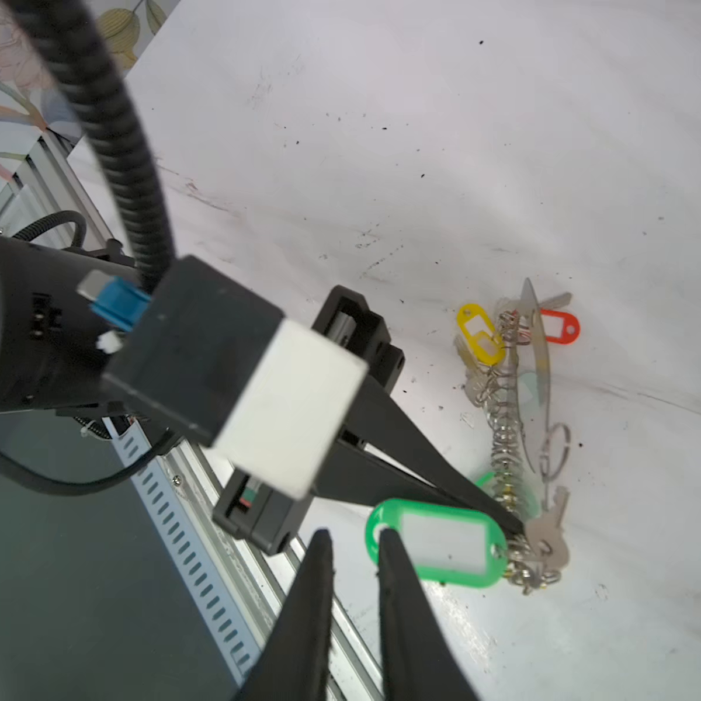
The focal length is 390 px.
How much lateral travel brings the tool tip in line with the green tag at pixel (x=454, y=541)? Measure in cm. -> Right by 3.7 cm
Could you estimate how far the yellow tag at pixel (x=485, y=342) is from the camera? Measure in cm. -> Approx. 30.9 cm
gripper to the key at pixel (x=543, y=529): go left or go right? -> Right
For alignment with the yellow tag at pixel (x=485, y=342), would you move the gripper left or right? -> Right
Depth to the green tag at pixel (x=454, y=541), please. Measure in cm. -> Approx. 13.4 cm
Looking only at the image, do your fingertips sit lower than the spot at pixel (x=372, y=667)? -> No
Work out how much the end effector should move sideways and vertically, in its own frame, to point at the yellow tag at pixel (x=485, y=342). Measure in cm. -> Right by 10.9 cm / down by 5.9 cm
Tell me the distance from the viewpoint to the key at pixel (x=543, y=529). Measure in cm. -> Approx. 14.5 cm
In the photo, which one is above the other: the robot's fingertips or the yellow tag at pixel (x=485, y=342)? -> The yellow tag at pixel (x=485, y=342)
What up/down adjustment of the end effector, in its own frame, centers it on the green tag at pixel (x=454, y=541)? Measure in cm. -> Down by 3.3 cm
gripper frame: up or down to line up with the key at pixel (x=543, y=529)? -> Down
